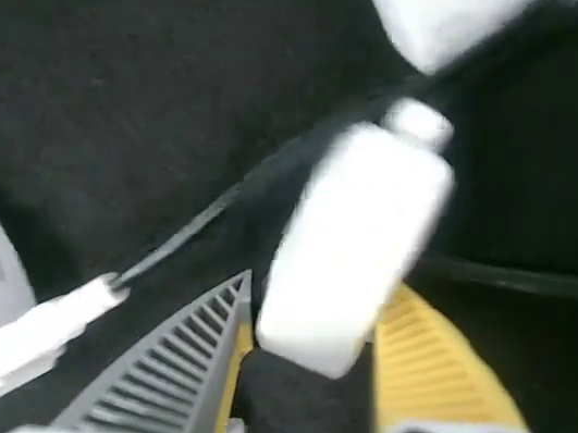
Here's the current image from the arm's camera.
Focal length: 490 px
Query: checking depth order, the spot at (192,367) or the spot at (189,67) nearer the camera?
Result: the spot at (192,367)
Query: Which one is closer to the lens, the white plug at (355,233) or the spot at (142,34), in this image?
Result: the white plug at (355,233)
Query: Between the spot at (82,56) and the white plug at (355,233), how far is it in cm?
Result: 9 centimeters
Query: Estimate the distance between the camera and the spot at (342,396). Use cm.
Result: 13 centimeters
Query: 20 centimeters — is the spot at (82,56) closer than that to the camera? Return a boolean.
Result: true
